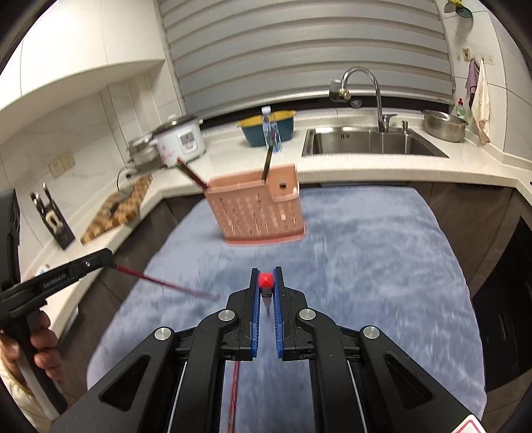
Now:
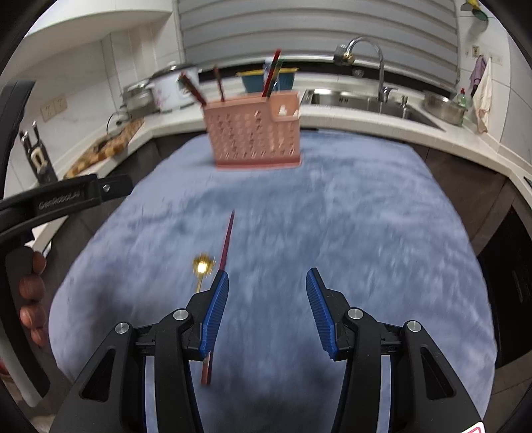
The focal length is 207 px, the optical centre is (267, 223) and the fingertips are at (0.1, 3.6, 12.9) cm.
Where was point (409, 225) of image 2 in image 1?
[406, 296]
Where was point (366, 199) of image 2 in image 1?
[366, 272]
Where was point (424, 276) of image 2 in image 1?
[414, 347]
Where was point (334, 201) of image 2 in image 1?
[335, 280]
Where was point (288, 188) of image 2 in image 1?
[293, 266]
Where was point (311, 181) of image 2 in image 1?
[314, 257]
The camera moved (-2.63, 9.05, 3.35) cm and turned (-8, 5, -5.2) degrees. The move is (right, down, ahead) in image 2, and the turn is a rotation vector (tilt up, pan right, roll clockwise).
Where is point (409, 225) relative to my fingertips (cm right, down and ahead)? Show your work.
Match in image 1: (406, 296)
Lens distortion: too large to triangulate
Estimated depth ≈ 25.4 cm
Right of the camera ≈ 21.2 cm
Down from the camera ≈ 0.3 cm
Offset = (right, down, depth) − fingertips = (21.2, 0.3, 25.4) − (0.1, 3.6, 12.9) = (21.1, -3.3, 12.5) cm
Between the fingers? no
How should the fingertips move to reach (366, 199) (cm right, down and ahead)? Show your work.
Match in image 1: (366, 272)
Lens distortion: too large to triangulate
Estimated depth ≈ 30.2 cm
Right of the camera ≈ 16.0 cm
Down from the camera ≈ -4.0 cm
Offset = (right, down, depth) − fingertips = (16.0, -4.0, 30.2) − (0.1, 3.6, 12.9) = (15.9, -7.6, 17.3) cm
Between the fingers? no
